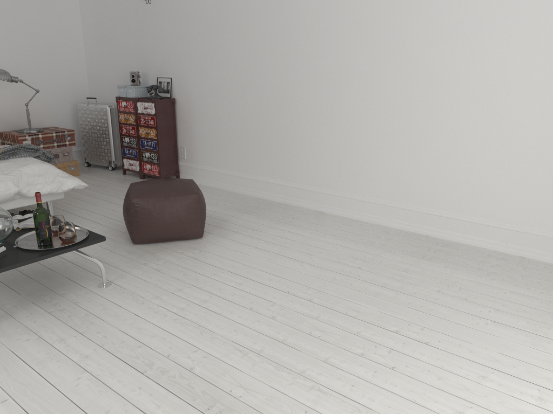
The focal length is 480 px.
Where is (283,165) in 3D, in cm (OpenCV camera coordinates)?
(7, -40, 459)

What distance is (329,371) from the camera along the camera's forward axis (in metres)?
2.11

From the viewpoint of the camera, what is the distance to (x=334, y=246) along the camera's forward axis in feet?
11.7

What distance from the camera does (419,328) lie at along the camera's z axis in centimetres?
245

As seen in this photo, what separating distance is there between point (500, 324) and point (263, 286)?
1321 mm

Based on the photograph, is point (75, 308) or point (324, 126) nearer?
point (75, 308)

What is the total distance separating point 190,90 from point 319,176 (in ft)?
6.03

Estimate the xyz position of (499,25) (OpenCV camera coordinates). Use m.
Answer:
(1.47, -1.20, 3.15)

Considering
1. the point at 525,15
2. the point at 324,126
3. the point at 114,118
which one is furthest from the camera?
the point at 114,118

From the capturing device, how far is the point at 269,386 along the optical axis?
79.1 inches

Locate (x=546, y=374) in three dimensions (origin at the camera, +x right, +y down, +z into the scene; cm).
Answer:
(118, 73, 209)

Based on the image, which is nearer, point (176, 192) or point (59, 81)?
point (176, 192)

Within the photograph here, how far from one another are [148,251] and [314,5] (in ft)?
7.92

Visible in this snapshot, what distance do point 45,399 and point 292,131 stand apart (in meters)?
3.09

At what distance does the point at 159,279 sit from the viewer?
9.88ft

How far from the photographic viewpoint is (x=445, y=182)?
3.62 m

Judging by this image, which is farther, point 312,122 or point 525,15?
point 312,122

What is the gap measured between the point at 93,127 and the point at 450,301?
492 cm

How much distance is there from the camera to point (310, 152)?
14.3 feet

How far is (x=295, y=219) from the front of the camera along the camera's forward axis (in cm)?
418

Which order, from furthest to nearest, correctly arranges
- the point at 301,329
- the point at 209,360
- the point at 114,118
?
1. the point at 114,118
2. the point at 301,329
3. the point at 209,360

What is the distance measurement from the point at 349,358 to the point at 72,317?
58.2 inches

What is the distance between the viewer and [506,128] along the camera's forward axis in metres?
3.26
